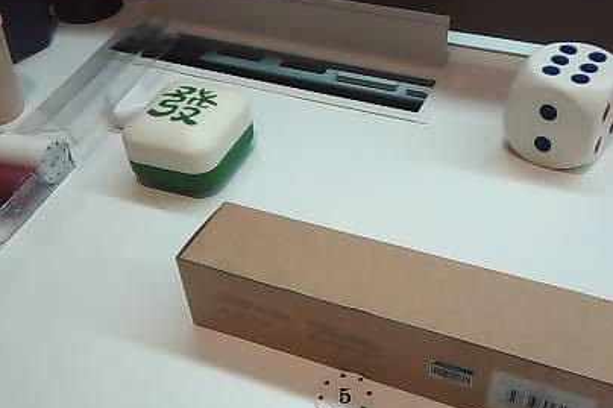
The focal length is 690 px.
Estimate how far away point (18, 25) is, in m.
0.767
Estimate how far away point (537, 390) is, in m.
0.407
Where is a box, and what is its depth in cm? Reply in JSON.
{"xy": [528, 354], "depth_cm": 39.7}
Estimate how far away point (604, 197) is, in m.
0.588
